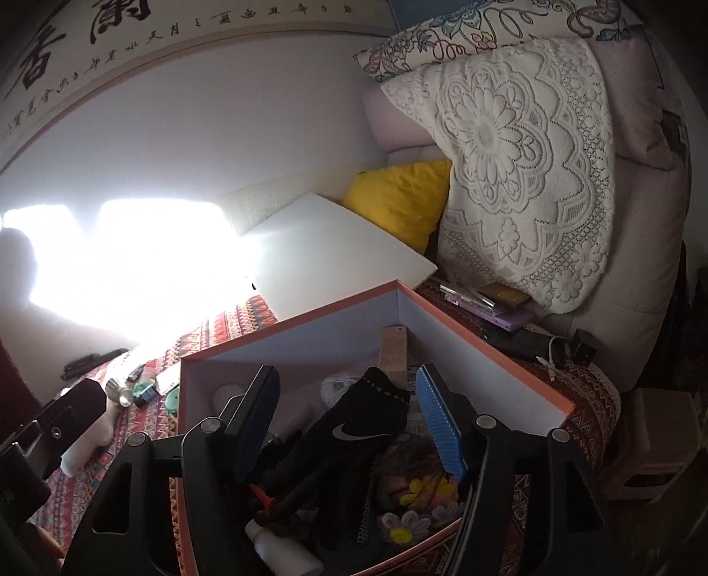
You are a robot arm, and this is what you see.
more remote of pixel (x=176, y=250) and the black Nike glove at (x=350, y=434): pixel (x=176, y=250)
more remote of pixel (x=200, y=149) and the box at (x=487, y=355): pixel (x=200, y=149)
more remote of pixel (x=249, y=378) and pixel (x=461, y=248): pixel (x=461, y=248)
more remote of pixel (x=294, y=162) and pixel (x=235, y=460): pixel (x=294, y=162)
